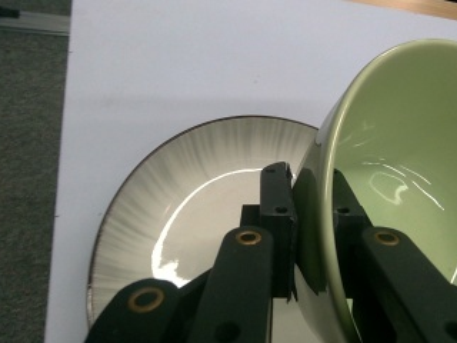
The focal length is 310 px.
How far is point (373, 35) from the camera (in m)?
0.357
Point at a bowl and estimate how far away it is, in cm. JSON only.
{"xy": [442, 137], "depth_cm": 16.0}
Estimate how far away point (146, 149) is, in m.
0.197
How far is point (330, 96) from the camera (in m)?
0.278
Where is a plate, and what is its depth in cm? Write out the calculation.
Location: (173, 212)
Edge pixels: (87, 314), (262, 115)
Span in pixels = √((262 - 87)² + (314 - 115)²) = 265 px
Actual span ≈ 13.7 cm
Distance = focal length × actual span / span in pixels = 310 × 13.7 / 265 = 16.0 cm
